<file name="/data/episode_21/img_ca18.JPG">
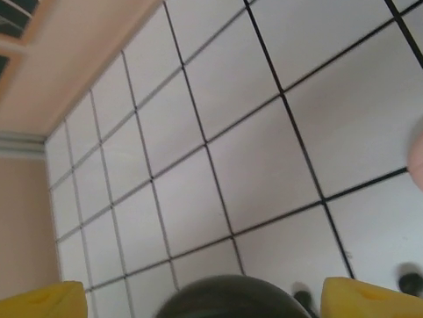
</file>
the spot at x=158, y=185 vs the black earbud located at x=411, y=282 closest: black earbud located at x=411, y=282
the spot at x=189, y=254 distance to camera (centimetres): 38
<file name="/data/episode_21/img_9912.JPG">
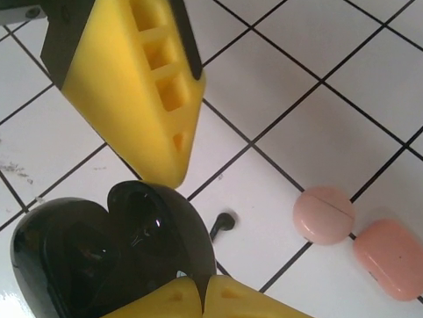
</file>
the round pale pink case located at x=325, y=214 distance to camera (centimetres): 28
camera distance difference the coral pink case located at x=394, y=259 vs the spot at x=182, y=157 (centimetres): 16
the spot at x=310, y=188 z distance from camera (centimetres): 30
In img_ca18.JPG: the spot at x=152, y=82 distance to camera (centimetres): 44
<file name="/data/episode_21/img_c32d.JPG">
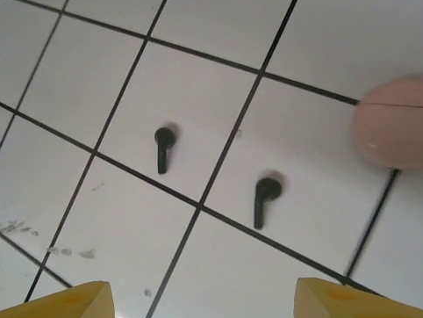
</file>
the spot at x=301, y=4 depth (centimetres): 24
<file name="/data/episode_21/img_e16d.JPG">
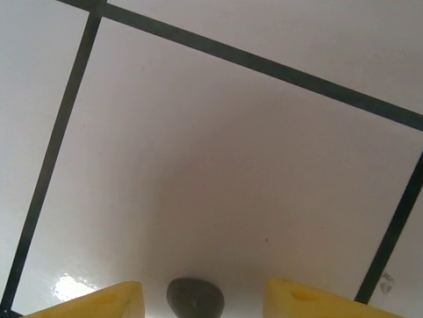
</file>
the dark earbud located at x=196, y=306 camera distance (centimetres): 10
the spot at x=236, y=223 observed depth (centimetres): 10
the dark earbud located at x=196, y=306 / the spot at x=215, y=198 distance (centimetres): 3
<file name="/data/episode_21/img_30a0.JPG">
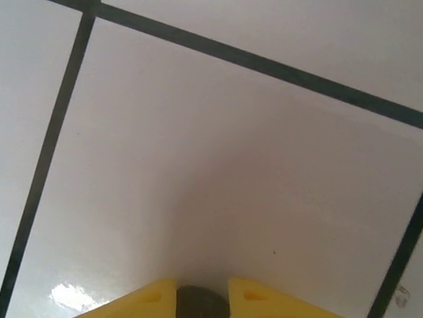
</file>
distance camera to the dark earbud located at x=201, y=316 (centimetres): 9
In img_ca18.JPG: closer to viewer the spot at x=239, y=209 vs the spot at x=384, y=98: spot at x=384, y=98
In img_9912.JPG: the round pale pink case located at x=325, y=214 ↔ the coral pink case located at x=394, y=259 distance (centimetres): 6
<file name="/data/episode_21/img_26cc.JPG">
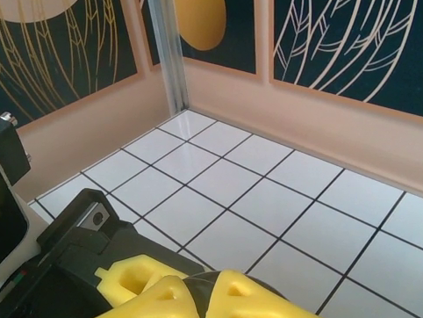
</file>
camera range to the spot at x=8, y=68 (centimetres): 59
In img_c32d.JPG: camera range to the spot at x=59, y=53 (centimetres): 30
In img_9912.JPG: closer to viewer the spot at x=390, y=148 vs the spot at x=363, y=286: spot at x=363, y=286
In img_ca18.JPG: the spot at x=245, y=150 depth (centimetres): 33
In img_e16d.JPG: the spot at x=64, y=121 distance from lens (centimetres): 10
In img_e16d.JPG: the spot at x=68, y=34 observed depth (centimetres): 10
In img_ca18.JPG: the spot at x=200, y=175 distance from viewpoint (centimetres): 37
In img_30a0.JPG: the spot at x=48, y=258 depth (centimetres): 10
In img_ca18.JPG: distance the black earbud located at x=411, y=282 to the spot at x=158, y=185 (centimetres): 28
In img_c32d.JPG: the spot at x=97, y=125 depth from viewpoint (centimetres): 28
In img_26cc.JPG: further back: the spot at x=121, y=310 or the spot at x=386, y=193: spot at x=386, y=193
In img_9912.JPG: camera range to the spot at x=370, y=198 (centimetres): 31
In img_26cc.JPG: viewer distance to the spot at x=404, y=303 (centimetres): 41
